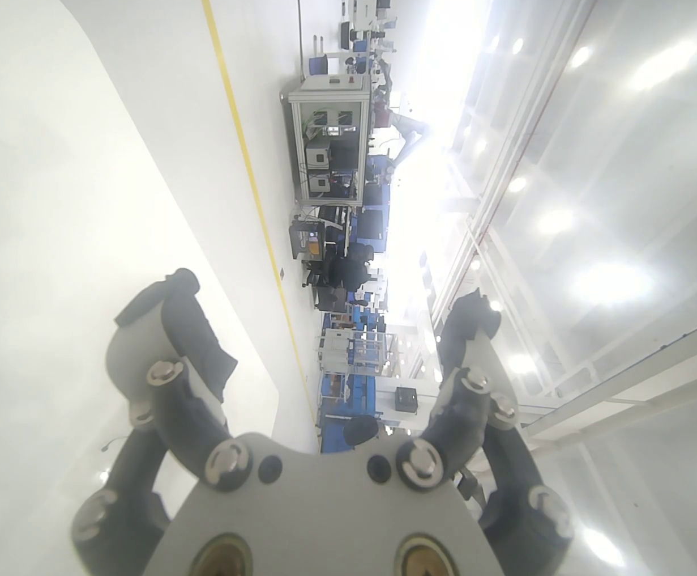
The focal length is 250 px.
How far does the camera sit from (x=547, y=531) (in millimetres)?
66

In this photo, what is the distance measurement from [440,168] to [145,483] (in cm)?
773.5

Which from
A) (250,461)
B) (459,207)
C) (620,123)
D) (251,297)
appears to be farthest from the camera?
(459,207)

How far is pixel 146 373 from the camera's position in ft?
0.25

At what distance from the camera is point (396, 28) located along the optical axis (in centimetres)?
564.4

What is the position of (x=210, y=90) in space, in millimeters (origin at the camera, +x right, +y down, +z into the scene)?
(-786, -1109, 1374)

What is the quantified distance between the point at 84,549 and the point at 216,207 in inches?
69.35

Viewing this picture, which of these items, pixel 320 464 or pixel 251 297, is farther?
pixel 251 297

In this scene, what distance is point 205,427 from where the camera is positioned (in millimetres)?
70

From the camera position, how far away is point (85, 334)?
0.25 m

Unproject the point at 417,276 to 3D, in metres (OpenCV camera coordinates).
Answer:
(1.847, -0.306, 7.136)

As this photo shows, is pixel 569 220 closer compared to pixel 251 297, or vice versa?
pixel 251 297

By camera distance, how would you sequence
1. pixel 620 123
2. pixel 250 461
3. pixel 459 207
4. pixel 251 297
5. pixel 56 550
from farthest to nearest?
1. pixel 459 207
2. pixel 620 123
3. pixel 251 297
4. pixel 56 550
5. pixel 250 461

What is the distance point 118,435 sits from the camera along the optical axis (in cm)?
28.1

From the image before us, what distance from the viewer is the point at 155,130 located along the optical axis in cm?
106.1

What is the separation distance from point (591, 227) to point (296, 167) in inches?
160.84

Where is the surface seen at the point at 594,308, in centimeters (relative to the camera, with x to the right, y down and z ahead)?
(341.0, 28.9, 380.1)

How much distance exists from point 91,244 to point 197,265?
17.9cm

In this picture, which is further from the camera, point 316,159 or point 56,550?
point 316,159

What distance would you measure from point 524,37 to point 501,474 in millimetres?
7641

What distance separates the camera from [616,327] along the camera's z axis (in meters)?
3.56

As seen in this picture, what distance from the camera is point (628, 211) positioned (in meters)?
3.28

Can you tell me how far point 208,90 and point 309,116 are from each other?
1500mm
